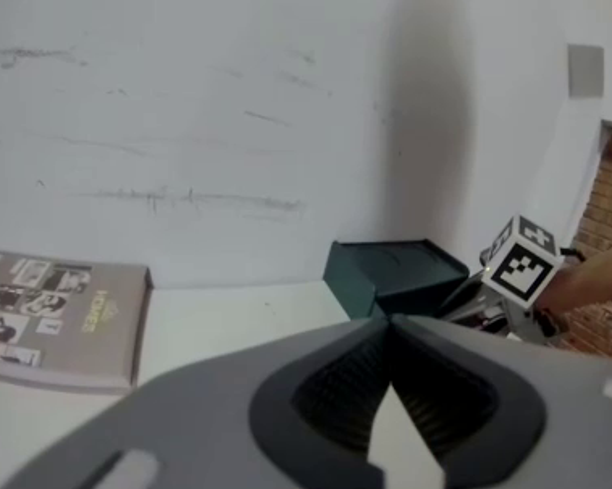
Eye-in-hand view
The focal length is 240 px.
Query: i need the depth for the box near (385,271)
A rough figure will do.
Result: Around 0.38 m.
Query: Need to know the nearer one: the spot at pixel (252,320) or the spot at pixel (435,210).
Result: The spot at pixel (252,320).
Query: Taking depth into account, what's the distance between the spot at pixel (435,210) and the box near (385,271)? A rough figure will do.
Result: Around 0.22 m.
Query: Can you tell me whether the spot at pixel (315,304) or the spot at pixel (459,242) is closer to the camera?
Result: The spot at pixel (315,304).
